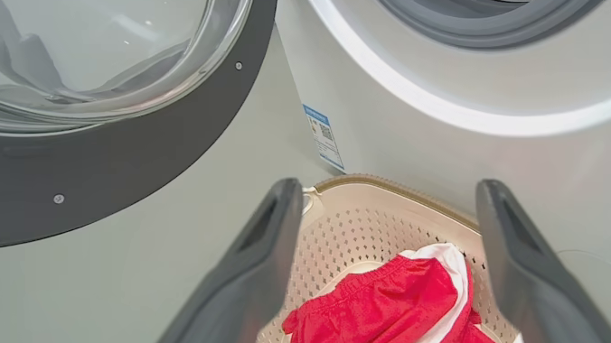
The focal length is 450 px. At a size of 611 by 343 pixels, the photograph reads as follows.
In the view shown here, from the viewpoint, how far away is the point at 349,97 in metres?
0.570

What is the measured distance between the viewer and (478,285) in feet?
1.471

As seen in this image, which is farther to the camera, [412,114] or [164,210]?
[164,210]

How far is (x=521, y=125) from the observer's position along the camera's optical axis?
377mm

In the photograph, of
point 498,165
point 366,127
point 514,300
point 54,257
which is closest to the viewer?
point 514,300

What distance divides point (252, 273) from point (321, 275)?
497mm

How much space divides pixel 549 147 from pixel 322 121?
368mm

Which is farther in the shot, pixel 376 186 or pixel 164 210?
pixel 164 210

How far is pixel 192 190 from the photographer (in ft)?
2.816

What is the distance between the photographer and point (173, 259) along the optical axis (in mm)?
728

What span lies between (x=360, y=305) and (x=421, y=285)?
0.074 m

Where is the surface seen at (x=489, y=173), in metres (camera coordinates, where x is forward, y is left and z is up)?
(0.429, -0.186, -0.001)

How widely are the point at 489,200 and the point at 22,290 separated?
2.757ft

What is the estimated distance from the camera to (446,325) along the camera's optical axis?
0.418 metres

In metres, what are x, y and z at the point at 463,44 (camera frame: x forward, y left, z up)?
(0.399, -0.146, 0.119)

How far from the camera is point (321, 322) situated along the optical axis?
431 millimetres

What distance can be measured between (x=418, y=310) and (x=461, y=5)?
299 mm

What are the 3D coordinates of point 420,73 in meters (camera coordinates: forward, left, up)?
(0.461, -0.122, 0.105)

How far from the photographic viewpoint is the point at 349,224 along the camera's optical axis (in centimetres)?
56.0

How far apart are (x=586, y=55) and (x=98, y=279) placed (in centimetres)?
72.7

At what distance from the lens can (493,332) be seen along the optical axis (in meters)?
0.429

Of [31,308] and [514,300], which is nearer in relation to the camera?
[514,300]

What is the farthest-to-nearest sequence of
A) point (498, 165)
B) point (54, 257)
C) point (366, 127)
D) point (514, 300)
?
point (54, 257) → point (366, 127) → point (498, 165) → point (514, 300)
